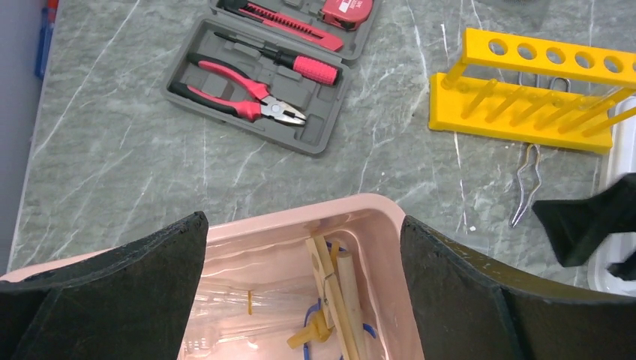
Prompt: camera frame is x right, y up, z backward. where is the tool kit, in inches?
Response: (-2.8, 5.1, -15.5)

